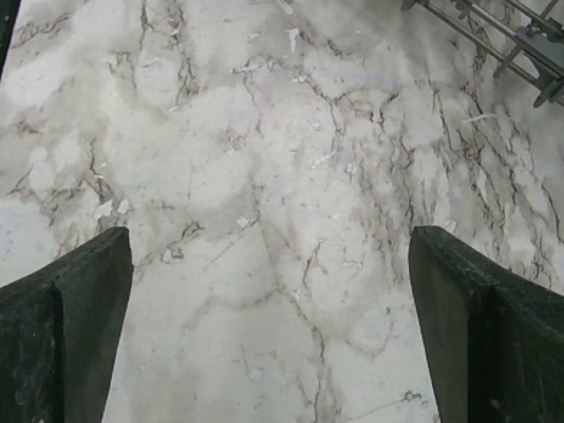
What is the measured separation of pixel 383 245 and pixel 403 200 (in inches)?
1.25

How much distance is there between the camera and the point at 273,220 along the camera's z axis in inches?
12.90

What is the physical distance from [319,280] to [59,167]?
16.1cm

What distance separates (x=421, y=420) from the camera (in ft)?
0.999

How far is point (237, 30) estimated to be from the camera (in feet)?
1.188

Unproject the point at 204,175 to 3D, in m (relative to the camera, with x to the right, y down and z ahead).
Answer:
(-0.045, -0.021, 0.332)

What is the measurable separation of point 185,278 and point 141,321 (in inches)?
1.25

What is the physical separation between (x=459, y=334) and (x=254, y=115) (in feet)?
0.842

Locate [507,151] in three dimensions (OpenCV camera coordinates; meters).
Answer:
(0.144, -0.039, 0.356)

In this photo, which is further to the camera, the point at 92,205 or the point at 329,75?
the point at 329,75

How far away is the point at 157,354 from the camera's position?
11.86 inches

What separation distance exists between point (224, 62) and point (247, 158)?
67mm

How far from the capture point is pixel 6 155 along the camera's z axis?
323 millimetres

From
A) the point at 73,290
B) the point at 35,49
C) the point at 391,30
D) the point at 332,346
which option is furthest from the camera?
the point at 391,30

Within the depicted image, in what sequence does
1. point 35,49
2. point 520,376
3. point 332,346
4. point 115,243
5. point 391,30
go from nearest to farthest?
point 520,376 → point 115,243 → point 332,346 → point 35,49 → point 391,30

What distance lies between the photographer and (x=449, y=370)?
0.383ft

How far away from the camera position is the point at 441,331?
12.3cm

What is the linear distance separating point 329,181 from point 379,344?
3.83 inches

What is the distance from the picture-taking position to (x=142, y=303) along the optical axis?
12.12 inches

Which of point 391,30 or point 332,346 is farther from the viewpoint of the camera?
point 391,30

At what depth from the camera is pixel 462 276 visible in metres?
0.106

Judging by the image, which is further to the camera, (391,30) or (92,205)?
(391,30)

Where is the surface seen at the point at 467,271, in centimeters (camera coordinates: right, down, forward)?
(3.5, 1.1, 10.8)
